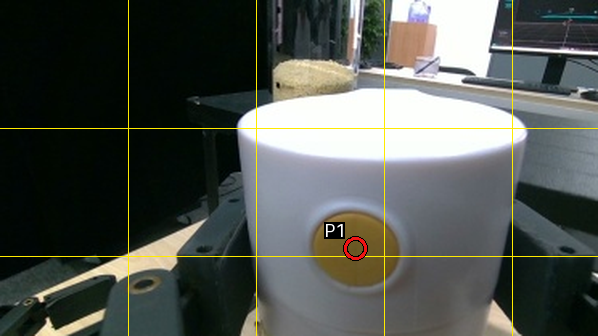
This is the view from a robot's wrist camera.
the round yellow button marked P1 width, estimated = 0.6 inches
